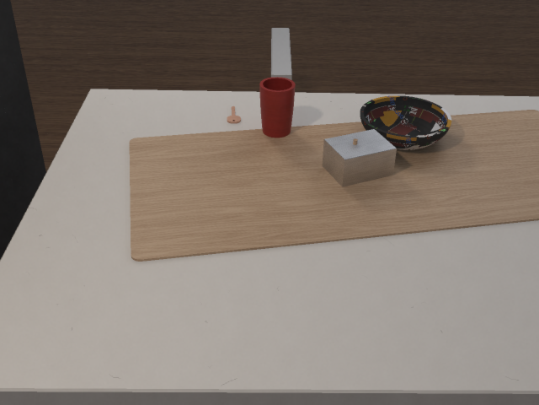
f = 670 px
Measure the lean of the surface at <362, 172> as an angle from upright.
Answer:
0 degrees
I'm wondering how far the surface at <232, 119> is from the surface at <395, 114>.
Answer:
244 mm
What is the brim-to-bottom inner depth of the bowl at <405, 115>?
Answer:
32 mm
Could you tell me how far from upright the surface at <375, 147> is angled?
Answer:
90 degrees
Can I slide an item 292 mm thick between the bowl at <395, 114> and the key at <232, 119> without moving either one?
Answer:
no
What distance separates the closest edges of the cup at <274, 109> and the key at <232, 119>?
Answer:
42 mm
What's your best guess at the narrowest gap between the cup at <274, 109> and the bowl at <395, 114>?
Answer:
95 mm
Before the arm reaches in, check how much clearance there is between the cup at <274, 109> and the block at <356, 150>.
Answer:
89 mm
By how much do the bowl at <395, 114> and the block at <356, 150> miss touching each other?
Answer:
10 mm
